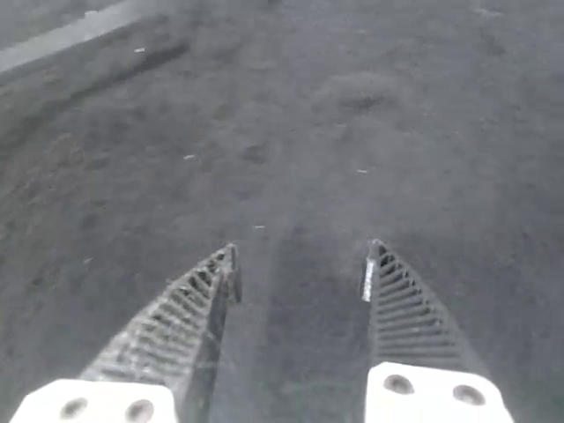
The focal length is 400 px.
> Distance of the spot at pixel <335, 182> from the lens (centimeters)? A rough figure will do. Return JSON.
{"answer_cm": 15}
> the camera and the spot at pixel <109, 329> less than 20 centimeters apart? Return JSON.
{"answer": true}
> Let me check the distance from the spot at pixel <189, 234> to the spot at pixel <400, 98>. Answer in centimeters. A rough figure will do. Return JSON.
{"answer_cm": 9}
